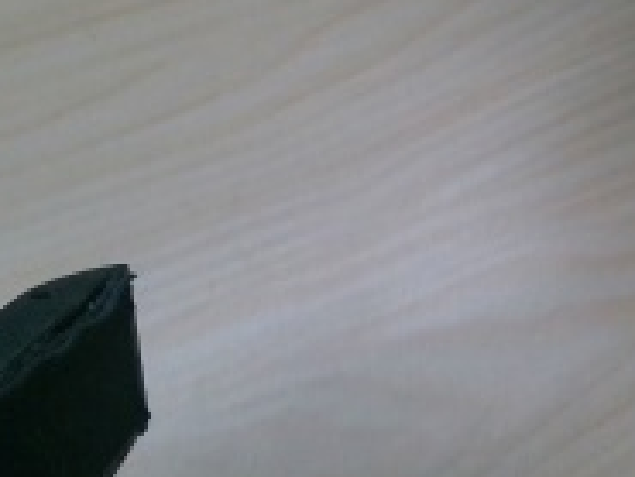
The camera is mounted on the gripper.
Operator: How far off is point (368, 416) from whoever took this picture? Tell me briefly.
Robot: Approximately 0.172 metres.
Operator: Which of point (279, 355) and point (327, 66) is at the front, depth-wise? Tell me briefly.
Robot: Point (279, 355) is the nearer one.
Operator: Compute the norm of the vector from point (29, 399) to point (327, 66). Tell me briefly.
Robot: The distance is about 0.180 metres.
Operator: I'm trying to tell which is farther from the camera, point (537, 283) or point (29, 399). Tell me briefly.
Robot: Point (537, 283), by depth.
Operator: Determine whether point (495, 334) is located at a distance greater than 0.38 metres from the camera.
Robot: no
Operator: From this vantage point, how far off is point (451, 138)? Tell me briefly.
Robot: About 0.217 metres.
